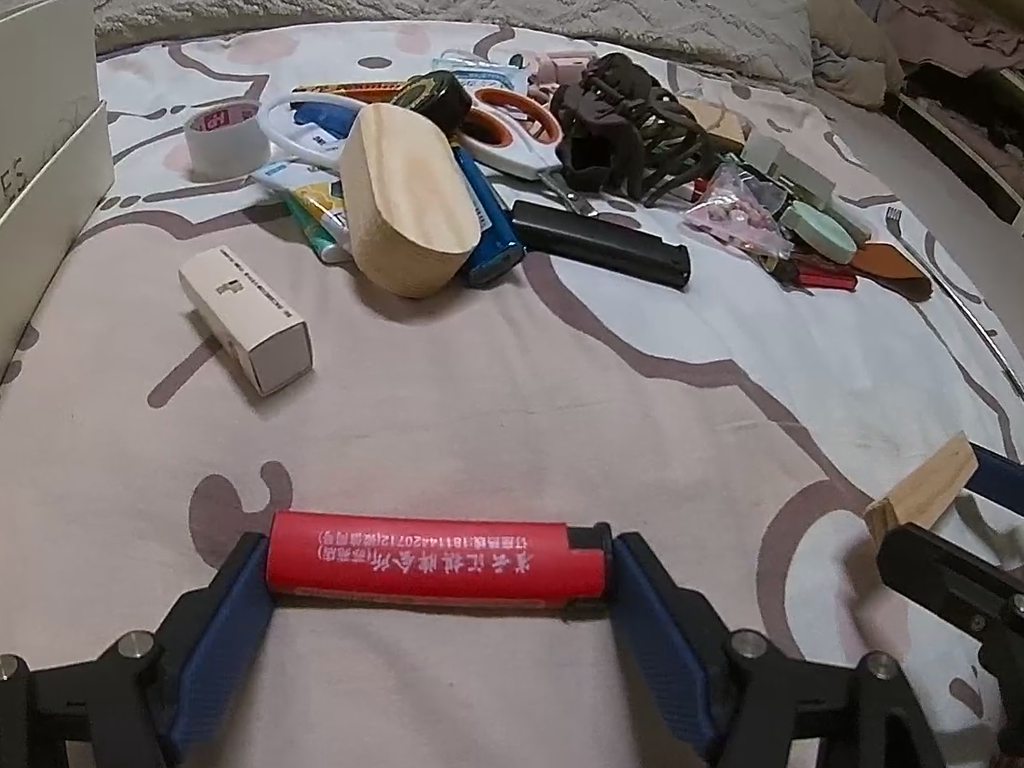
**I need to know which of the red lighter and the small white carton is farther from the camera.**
the small white carton

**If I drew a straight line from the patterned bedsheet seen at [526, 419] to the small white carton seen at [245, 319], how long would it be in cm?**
~8.2 centimetres

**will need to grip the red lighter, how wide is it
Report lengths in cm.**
~1.9 centimetres

